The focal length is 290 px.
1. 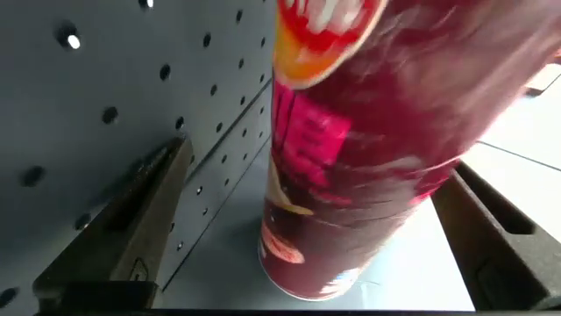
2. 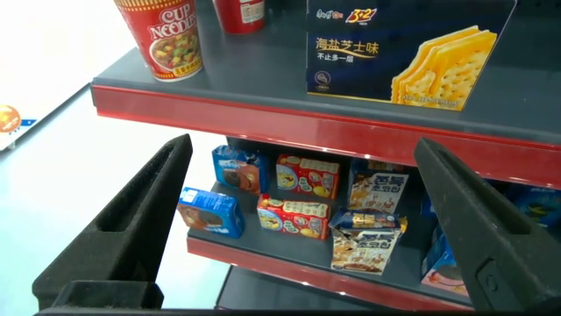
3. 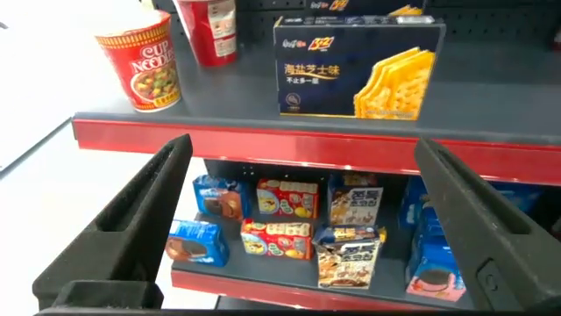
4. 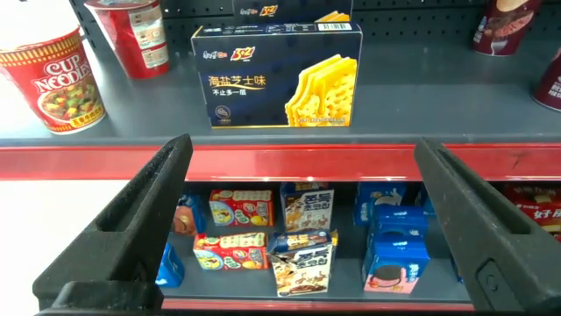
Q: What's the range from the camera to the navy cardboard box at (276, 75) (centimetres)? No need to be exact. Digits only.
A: 29
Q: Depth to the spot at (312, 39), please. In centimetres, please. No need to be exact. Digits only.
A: 27
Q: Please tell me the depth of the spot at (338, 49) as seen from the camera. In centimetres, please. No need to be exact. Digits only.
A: 27
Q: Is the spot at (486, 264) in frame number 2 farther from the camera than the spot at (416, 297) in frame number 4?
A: No.
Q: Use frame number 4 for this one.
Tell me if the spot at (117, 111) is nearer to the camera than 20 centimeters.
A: No.
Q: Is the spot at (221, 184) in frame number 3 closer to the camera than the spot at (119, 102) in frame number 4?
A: No.
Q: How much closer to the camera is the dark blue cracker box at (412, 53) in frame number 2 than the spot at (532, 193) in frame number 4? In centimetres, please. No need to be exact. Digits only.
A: 36
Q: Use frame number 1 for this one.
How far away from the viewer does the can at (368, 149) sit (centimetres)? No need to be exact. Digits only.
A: 7
